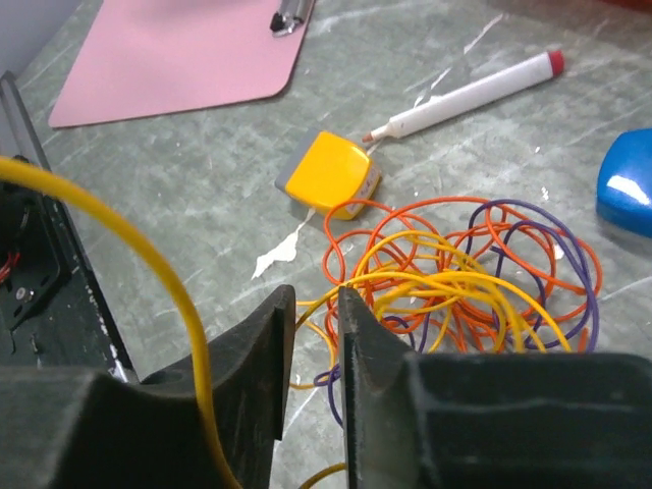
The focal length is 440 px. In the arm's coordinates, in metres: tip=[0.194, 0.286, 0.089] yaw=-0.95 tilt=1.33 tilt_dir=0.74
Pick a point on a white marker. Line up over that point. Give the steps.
White marker: at (542, 66)
Spot straight below the gripper: (396, 344)
Error right in the image ~ 0.090 m
Error up in the image ~ 0.130 m
Image right, in the arm's axes = (cos(yaw), sin(yaw)) = (cos(-0.95), sin(-0.95)) = (0.582, -0.813)
Image up, in the arm's axes = (-sin(yaw), cos(yaw)) = (0.813, 0.582)
Move = error right * image right + error up * image up = 0.090 * (0.582, -0.813) + 0.130 * (0.813, 0.582) = (0.158, 0.002) m
Goal = tip + move = (0.194, 0.286) + (0.158, 0.002) = (0.352, 0.288) m
Length of the move = sqrt(0.158**2 + 0.002**2) = 0.158 m
Already lined up (within 0.02 m)? 0.158 >= 0.02, so no
